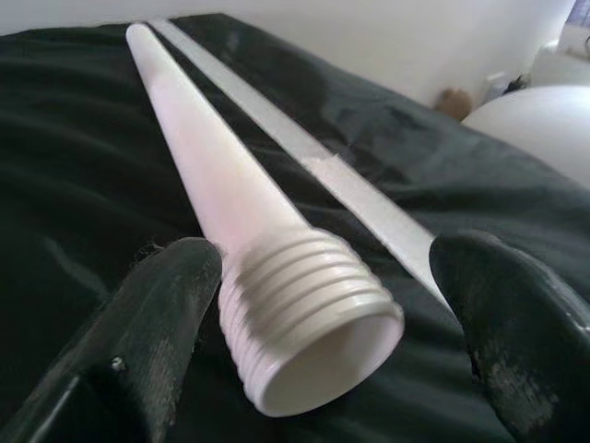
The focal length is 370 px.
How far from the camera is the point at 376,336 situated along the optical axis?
105 mm

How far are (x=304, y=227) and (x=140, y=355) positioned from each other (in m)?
0.07

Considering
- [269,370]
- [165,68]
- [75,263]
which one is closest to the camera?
[269,370]

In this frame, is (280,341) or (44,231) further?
(44,231)

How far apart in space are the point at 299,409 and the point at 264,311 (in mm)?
30

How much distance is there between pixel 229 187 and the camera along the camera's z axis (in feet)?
0.50

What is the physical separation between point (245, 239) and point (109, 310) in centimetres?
6.1

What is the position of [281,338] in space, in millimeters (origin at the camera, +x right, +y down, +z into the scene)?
(-4, 30, 91)

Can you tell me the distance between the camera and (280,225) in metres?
0.12

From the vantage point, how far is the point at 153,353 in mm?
63

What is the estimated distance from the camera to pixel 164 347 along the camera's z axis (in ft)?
0.22

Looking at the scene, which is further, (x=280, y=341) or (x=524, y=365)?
(x=280, y=341)

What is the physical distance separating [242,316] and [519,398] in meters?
0.07

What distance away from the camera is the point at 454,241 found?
9.2cm

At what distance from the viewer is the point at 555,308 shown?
61mm

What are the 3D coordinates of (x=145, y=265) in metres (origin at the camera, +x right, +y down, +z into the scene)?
(-0.031, 0.010, 0.077)

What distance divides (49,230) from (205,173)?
89 mm

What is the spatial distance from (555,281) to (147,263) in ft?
0.26

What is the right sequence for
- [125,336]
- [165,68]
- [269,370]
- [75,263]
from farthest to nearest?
[165,68] → [75,263] → [269,370] → [125,336]

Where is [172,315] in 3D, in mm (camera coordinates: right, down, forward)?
(-24, 19, 71)

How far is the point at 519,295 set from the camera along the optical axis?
0.218ft

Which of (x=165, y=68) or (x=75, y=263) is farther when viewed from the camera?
(x=165, y=68)

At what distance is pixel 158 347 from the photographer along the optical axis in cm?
6.5
